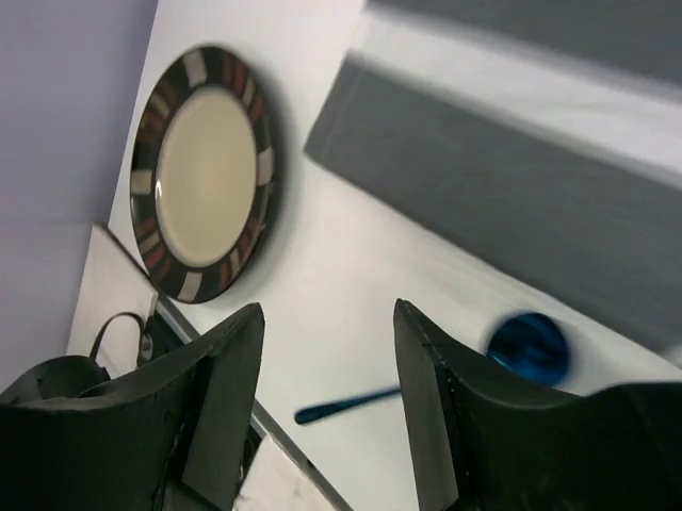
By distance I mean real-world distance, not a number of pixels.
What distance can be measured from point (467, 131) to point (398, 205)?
0.058 meters

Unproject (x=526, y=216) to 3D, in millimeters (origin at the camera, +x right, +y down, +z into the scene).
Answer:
(91, -21, 208)

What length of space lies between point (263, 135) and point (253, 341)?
21.2cm

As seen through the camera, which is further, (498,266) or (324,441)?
(324,441)

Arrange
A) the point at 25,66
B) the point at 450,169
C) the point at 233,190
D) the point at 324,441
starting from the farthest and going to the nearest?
the point at 25,66, the point at 233,190, the point at 324,441, the point at 450,169

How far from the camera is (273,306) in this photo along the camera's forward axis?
1.076ft

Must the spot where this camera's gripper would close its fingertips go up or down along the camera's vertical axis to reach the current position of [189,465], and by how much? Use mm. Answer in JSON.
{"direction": "down", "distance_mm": 20}

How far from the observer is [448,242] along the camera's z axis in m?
0.235

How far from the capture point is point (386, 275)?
0.858 ft

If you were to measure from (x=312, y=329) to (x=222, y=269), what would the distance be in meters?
0.100

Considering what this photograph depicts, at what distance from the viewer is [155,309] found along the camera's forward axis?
1.460 feet

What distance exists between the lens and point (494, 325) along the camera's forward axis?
0.218 meters

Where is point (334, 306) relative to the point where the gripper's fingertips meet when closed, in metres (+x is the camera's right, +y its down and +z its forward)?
(-0.001, 0.013, 0.139)

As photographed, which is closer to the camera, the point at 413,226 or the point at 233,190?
the point at 413,226

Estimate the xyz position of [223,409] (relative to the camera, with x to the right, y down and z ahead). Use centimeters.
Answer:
(-2.9, 3.6, 10.1)

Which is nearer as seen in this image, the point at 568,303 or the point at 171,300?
the point at 568,303

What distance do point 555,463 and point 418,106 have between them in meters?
0.231

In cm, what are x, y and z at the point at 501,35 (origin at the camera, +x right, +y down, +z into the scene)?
(8.2, -11.5, 21.5)

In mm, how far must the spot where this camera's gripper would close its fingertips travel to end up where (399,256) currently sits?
115

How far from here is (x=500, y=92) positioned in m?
0.216

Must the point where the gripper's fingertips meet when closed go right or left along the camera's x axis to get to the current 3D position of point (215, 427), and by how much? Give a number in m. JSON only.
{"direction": "left", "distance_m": 0.024}

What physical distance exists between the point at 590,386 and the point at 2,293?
0.621 meters

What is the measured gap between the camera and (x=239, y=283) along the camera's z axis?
0.354 metres

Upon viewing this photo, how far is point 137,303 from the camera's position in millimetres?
467

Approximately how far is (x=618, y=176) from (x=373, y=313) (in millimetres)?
150

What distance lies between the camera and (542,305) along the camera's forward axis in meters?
0.203

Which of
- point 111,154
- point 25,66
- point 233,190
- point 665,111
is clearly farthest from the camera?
point 111,154
